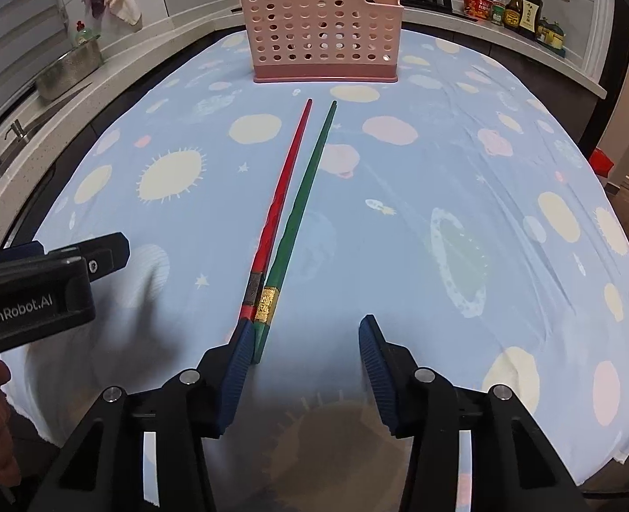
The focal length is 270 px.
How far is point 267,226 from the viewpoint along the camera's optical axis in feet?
0.540

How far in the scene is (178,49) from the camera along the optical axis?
1.446ft

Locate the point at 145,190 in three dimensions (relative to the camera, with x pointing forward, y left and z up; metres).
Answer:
(0.196, 0.143, 0.056)

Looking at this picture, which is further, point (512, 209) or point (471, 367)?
point (512, 209)

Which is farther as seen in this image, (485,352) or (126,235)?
(126,235)

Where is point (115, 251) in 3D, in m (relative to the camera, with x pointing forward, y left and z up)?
(0.111, 0.100, 0.002)

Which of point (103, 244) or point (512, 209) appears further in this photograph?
point (512, 209)

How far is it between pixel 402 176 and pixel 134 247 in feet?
0.656

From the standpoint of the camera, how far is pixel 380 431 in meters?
0.102

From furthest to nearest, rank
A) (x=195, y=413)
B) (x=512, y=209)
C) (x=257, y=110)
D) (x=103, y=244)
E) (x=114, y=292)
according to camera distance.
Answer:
(x=257, y=110)
(x=512, y=209)
(x=114, y=292)
(x=103, y=244)
(x=195, y=413)

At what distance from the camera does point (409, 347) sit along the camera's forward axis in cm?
12.3

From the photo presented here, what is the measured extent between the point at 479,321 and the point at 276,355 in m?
0.109

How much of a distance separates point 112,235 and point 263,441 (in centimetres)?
12.4

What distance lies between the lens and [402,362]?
85mm

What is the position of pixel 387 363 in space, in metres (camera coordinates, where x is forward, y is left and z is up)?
(0.085, -0.025, -0.036)

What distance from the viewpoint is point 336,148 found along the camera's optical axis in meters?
0.204

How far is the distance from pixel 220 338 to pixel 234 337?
3.4 cm

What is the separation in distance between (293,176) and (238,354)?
0.437ft

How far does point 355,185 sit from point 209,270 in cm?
11.0

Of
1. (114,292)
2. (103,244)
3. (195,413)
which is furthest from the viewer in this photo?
(114,292)

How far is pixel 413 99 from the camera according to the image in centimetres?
25.1

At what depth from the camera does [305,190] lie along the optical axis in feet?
0.592

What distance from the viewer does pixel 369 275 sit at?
0.145 metres
